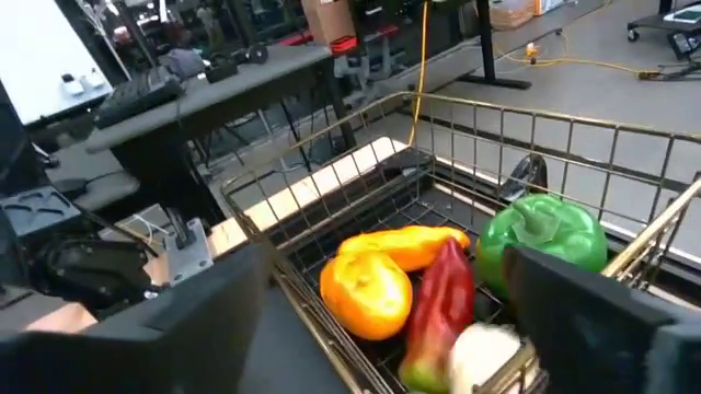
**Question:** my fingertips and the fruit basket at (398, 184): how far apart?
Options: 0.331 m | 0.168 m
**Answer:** 0.331 m

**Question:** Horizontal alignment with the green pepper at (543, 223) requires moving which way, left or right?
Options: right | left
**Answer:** right

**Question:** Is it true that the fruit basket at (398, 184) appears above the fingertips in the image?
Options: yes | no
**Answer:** yes

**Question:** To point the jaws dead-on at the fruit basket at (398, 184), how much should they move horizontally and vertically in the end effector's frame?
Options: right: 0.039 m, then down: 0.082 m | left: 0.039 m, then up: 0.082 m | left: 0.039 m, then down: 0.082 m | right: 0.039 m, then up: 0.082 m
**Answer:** right: 0.039 m, then down: 0.082 m

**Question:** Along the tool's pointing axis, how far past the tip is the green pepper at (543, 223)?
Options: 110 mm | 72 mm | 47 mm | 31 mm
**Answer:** 110 mm

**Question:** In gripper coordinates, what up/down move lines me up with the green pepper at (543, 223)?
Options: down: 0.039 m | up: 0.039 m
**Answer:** down: 0.039 m

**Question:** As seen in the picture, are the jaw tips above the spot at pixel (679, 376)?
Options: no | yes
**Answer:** yes

